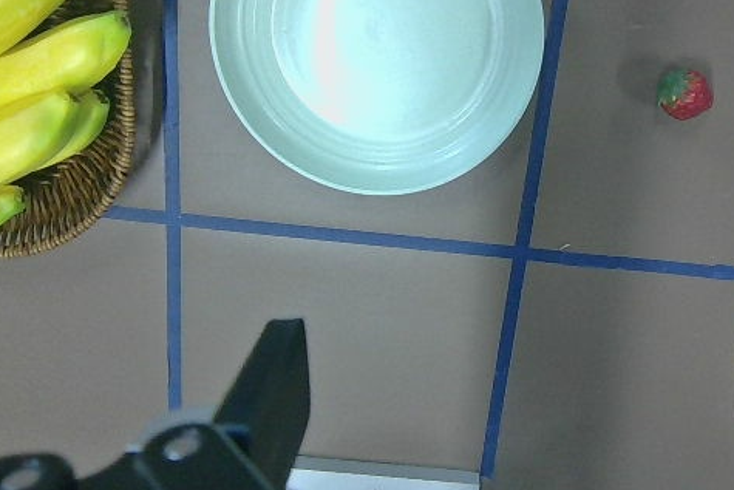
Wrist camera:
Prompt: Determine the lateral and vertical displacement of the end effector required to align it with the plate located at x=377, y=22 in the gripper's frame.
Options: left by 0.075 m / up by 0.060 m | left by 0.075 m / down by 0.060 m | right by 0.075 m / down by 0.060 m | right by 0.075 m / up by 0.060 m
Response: left by 0.075 m / up by 0.060 m

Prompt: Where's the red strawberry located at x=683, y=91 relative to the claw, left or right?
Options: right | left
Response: right

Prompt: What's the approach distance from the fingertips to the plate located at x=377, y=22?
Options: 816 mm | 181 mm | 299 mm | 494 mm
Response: 299 mm

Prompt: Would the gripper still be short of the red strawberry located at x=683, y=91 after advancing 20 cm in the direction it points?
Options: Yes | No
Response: Yes

